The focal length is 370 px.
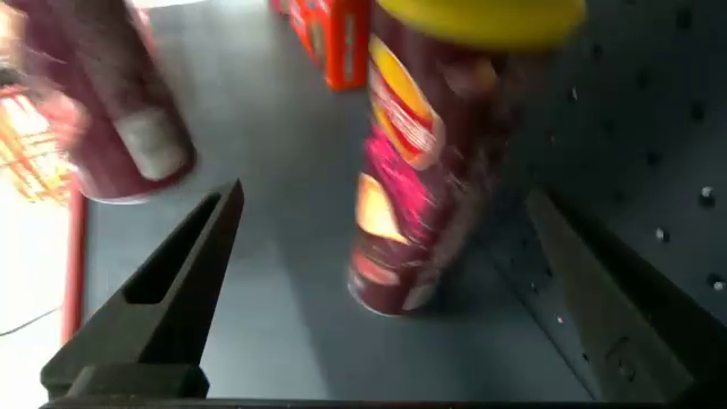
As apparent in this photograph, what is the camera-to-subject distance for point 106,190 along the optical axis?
0.193 metres

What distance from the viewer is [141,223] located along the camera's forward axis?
1.017 ft

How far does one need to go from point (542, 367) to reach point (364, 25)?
13.66 inches

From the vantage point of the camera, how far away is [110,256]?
0.943 feet

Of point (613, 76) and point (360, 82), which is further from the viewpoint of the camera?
point (360, 82)

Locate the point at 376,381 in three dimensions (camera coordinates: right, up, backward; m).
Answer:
(0.010, -0.119, -0.248)

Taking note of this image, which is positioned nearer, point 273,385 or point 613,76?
point 613,76

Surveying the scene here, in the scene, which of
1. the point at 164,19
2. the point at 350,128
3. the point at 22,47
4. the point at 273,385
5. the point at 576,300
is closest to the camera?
the point at 576,300

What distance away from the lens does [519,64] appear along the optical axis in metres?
0.118

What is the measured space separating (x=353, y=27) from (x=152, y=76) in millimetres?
255

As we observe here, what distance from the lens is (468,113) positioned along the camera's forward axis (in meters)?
0.131

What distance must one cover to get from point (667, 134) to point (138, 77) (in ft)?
0.785

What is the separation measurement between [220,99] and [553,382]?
1.378 ft

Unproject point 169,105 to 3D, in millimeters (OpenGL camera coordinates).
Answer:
(-100, 52, -193)

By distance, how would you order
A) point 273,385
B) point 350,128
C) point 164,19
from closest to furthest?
1. point 273,385
2. point 350,128
3. point 164,19

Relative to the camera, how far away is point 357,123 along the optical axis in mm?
413

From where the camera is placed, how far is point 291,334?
0.264 metres

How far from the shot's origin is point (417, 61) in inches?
4.85

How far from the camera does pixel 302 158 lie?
373mm

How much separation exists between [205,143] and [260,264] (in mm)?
158

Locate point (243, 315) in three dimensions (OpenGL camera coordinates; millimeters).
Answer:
(-85, -81, -269)

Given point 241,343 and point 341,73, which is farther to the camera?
point 341,73

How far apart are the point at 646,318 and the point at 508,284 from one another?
23.6 cm
